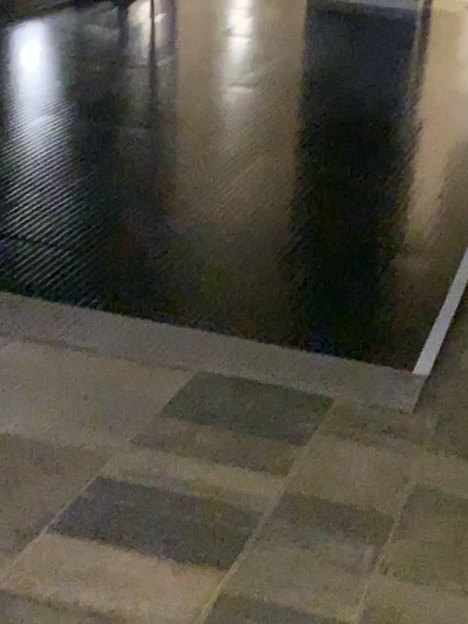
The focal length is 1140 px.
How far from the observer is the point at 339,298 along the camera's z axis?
412 cm

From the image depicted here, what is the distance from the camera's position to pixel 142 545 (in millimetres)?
2625

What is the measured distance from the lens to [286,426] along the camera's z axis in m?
3.21

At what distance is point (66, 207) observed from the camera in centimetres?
465

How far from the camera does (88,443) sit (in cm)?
306

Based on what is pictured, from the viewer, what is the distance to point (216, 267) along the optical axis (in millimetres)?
4294

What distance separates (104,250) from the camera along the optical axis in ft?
14.3

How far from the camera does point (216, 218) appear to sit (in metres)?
4.69

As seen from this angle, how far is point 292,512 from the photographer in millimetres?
2795
